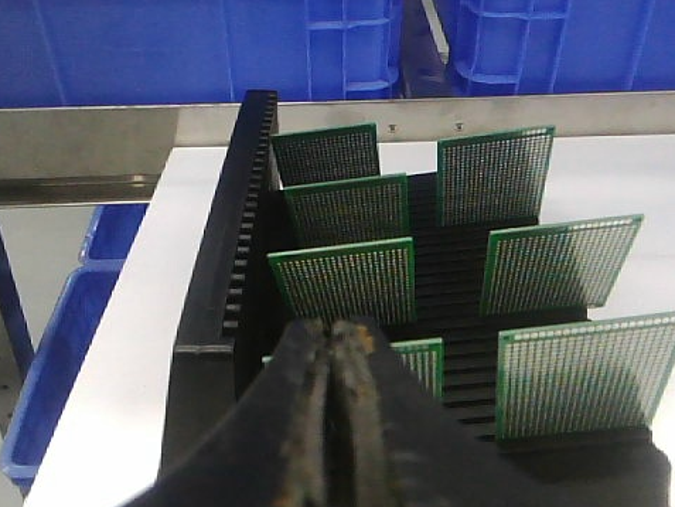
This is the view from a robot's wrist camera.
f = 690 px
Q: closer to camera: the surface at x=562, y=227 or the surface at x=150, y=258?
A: surface at x=562, y=227
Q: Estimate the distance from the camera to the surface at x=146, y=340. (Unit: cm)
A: 38.1
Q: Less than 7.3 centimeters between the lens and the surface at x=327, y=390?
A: no
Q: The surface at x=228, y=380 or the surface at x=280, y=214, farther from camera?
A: surface at x=280, y=214
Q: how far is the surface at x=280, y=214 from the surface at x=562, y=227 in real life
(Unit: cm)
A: 14.4
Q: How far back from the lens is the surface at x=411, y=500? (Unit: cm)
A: 6.7
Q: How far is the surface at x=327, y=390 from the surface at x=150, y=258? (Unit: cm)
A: 35.7
